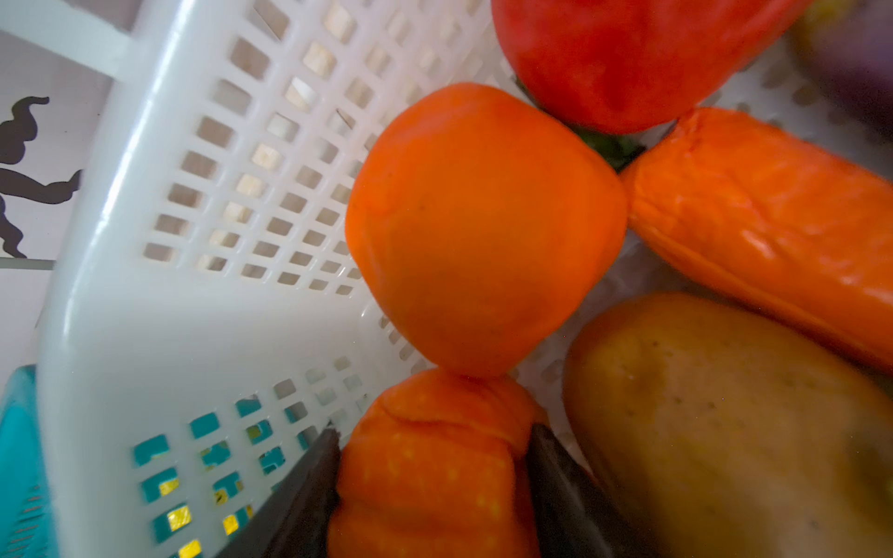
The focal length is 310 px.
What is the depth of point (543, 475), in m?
0.077
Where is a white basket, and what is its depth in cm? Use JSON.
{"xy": [212, 305], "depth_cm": 11.4}
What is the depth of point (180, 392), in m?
0.099
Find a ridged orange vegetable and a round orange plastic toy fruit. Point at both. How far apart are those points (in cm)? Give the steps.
Ridged orange vegetable: pixel (432, 477), depth ≈ 6.7 cm
Round orange plastic toy fruit: pixel (451, 202), depth ≈ 6.5 cm
Gap across the image ≈ 5.5 cm
Depth gap = 6.7 − 6.5 = 0.2 cm
Straight-line distance = √(gap across the image² + depth gap²) = √(5.5² + 0.2²) = 5.5 cm
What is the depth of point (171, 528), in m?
0.082
